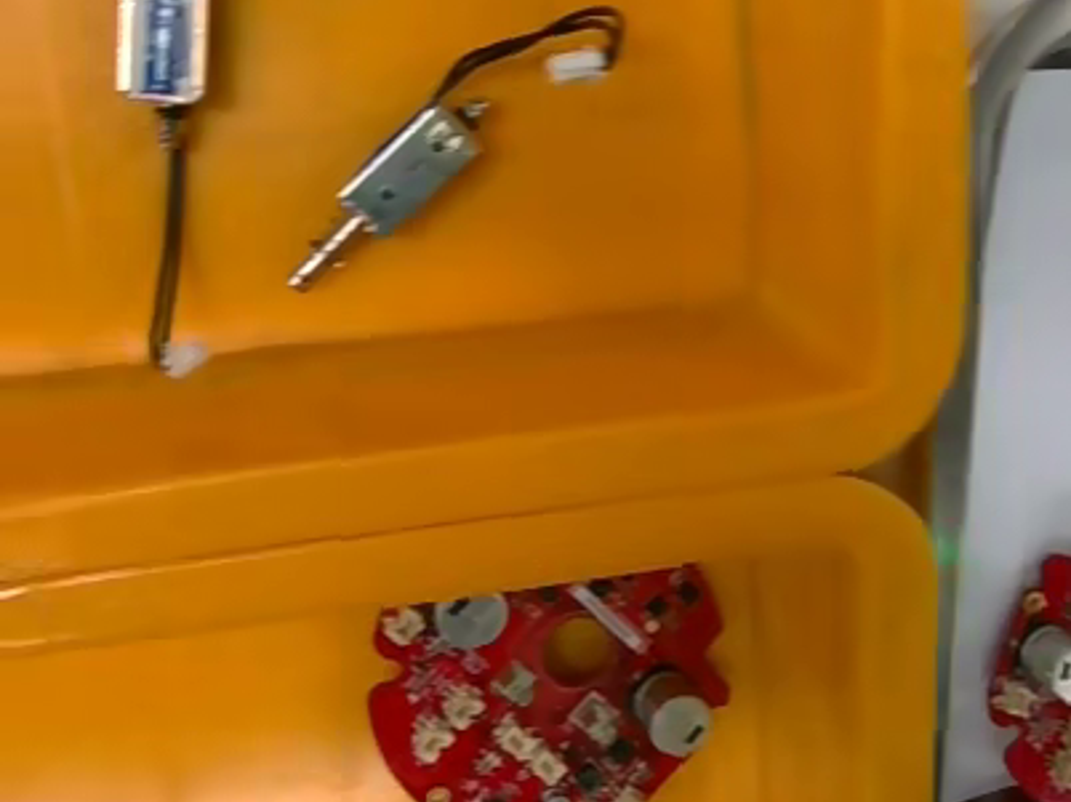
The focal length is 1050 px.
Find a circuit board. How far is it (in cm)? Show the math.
Location: (486, 718)
Edges: (376, 738), (727, 688)
Apparent span = √((727 − 376)² + (738 − 688)²) = 355 px
True span ≈ 9.3 cm
Depth = focal length × true span ÷ apparent span = 1050 × 9.3 ÷ 355 = 27.5 cm
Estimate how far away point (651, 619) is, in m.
0.272
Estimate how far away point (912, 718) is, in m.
0.221
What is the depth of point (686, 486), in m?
0.198
